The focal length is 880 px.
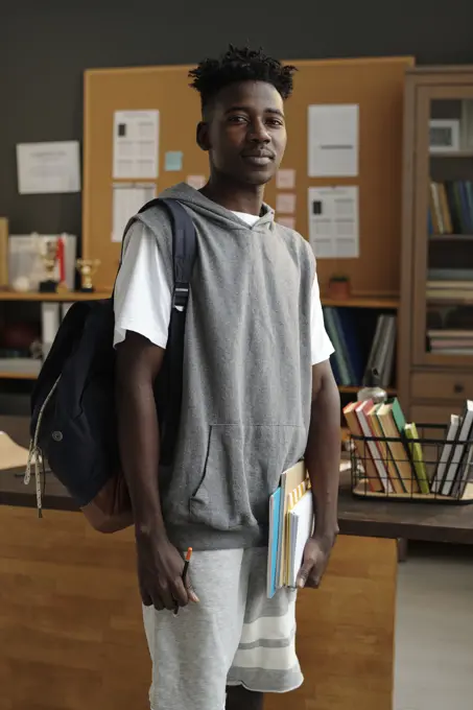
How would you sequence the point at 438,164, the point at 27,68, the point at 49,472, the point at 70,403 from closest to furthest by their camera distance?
the point at 70,403
the point at 49,472
the point at 438,164
the point at 27,68

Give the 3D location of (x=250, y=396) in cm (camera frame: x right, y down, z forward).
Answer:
(2, 6, 135)

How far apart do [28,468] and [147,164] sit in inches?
126

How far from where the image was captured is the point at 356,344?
160 inches

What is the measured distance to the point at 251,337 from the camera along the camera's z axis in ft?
4.44

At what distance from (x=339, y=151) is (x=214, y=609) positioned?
324 centimetres

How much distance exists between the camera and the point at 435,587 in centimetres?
341

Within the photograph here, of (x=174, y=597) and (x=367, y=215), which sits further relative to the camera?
(x=367, y=215)

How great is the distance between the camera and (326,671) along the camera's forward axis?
5.82 ft

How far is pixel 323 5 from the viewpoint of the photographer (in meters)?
4.23

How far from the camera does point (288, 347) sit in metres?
1.40

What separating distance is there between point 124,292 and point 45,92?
12.1ft

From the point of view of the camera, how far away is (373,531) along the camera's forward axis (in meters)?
1.67

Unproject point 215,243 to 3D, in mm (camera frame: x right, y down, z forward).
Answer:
(-32, -169, 1338)

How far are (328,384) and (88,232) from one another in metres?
3.21

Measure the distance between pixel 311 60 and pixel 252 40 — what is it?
323mm

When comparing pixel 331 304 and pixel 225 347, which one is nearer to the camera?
pixel 225 347

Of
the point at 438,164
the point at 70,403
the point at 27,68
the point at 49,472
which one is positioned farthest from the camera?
the point at 27,68

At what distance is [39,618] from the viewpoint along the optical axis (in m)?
1.90

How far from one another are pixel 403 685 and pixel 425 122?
2340mm

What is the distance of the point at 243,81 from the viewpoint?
137 centimetres

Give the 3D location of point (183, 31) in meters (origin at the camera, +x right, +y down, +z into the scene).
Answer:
(-0.27, -1.62, 4.39)

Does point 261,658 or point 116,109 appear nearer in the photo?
point 261,658
